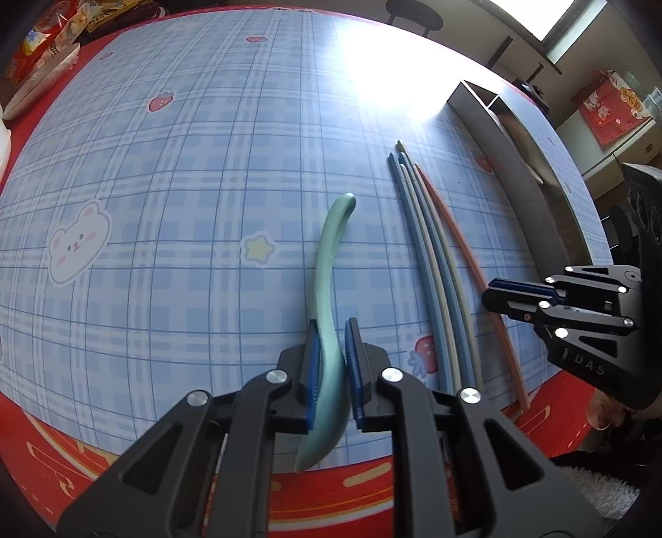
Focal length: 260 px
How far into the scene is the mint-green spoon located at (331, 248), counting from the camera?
The camera is 5.2 inches from the mint-green spoon located at (331, 248).
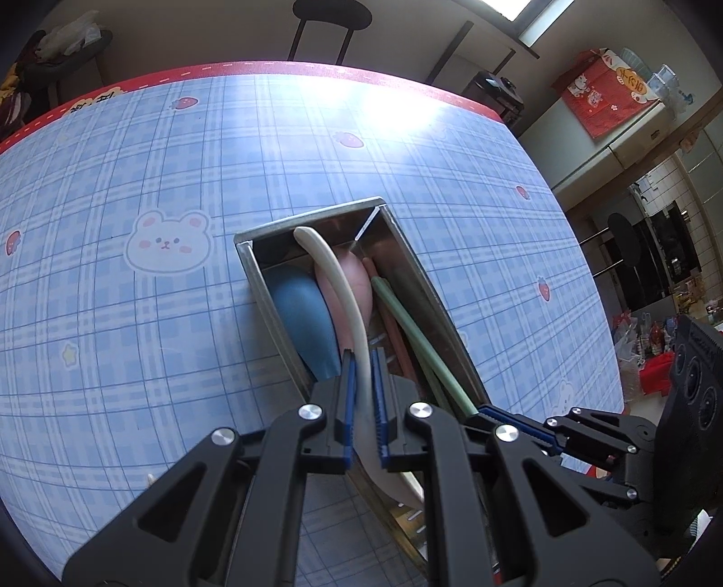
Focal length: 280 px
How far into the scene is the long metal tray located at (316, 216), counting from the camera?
The camera is 6.0 inches from the long metal tray located at (316, 216).
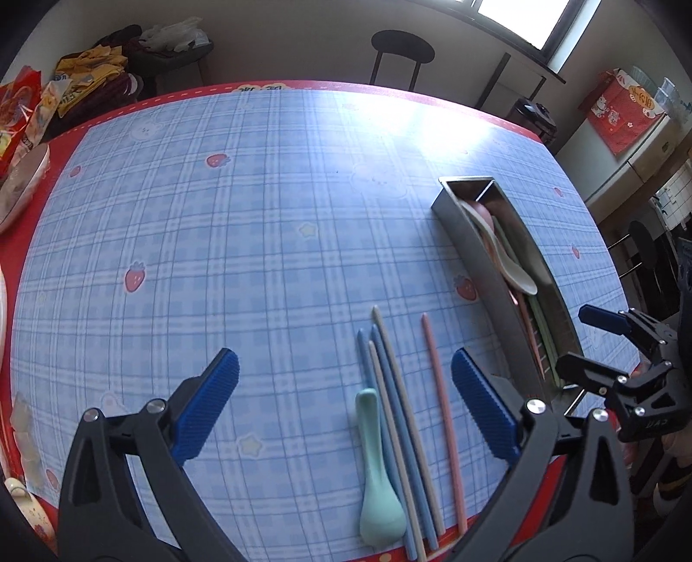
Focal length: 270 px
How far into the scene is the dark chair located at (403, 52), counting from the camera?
The camera is 28.3 inches from the dark chair located at (403, 52).
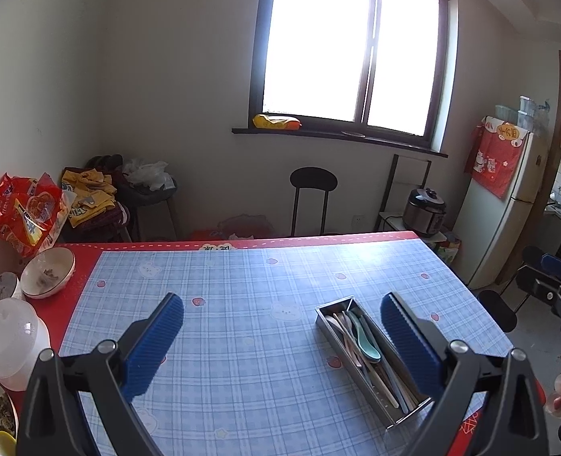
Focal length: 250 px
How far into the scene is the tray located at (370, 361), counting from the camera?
The camera is 15.0 inches from the tray located at (370, 361).
